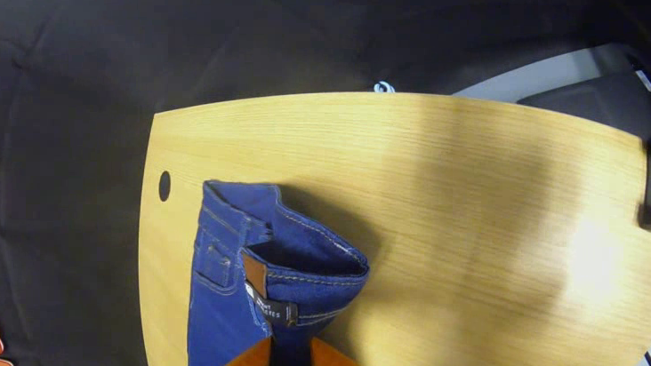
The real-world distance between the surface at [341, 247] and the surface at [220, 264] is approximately seven inches.
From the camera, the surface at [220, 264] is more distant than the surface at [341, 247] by five inches.
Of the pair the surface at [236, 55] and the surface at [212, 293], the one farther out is the surface at [236, 55].
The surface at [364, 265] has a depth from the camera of six inches.
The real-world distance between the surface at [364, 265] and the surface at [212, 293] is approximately nine inches.
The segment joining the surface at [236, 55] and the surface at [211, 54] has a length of two inches.
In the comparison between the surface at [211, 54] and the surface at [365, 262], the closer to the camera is the surface at [365, 262].
